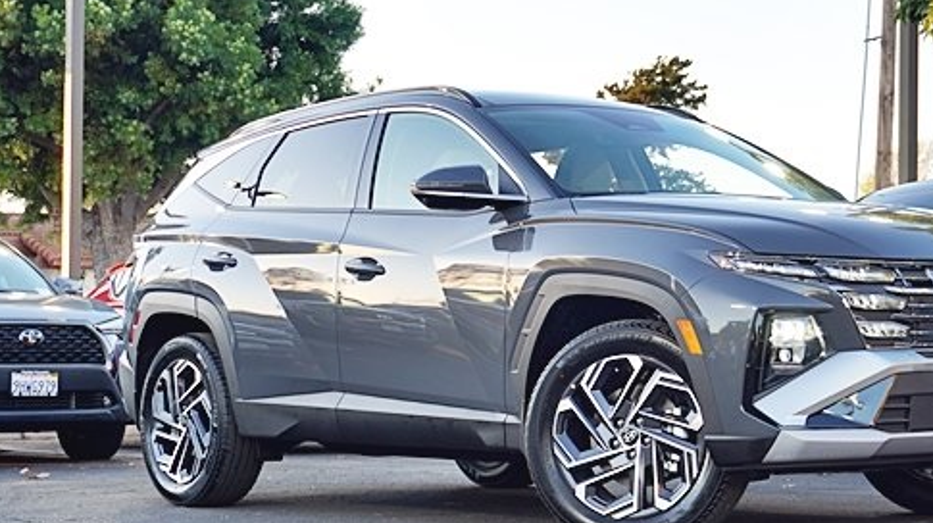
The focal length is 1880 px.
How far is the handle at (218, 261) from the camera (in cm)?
787.8
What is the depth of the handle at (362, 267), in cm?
706.9
